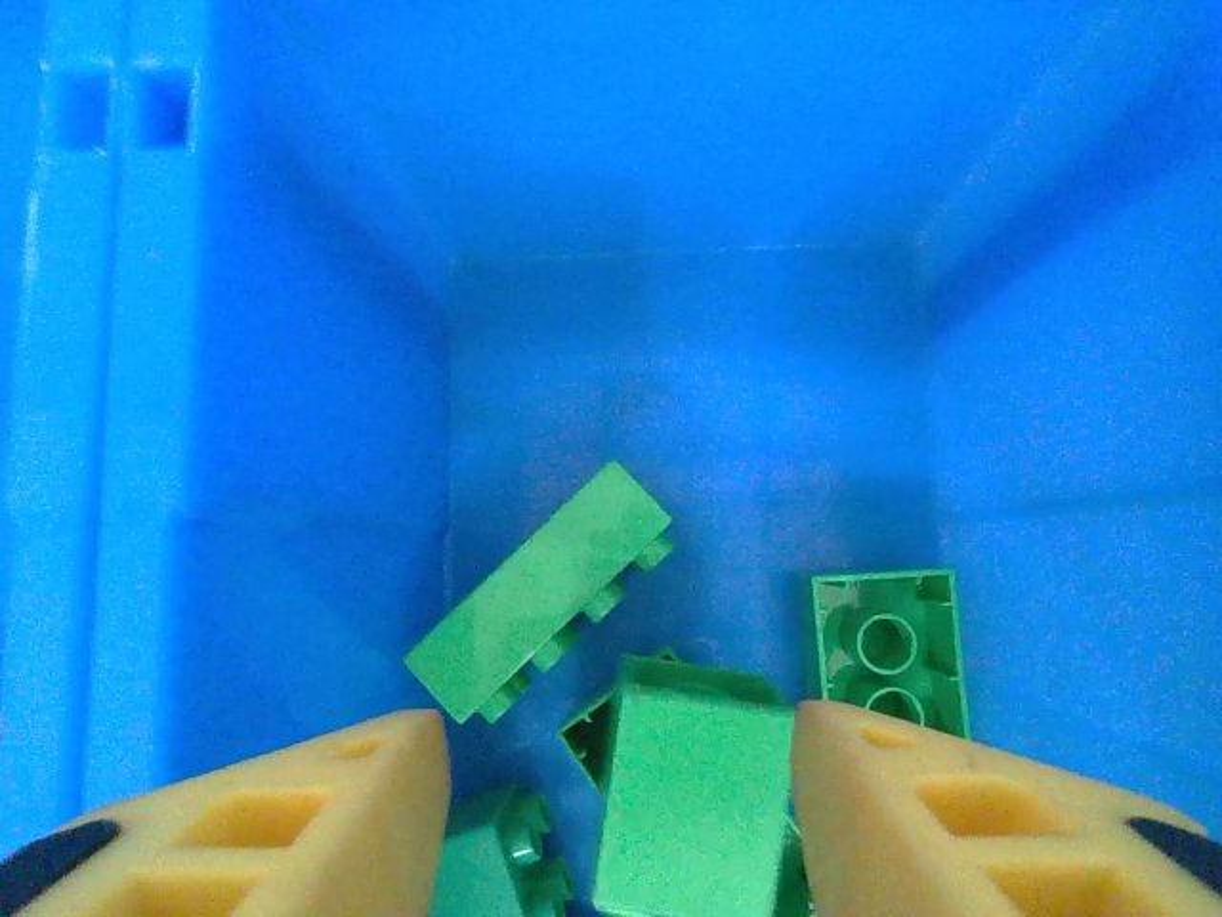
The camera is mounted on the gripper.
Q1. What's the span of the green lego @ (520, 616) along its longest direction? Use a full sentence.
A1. The longest measurement of the green lego @ (520, 616) is around 2.5 inches.

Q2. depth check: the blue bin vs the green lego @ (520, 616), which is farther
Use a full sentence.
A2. When the blue bin and the green lego @ (520, 616) are compared by camera distance, the farther is the blue bin.

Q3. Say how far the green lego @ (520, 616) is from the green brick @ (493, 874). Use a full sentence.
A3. In the real scene, the green lego @ (520, 616) and the green brick @ (493, 874) are separated by 2.1 inches, point to point.

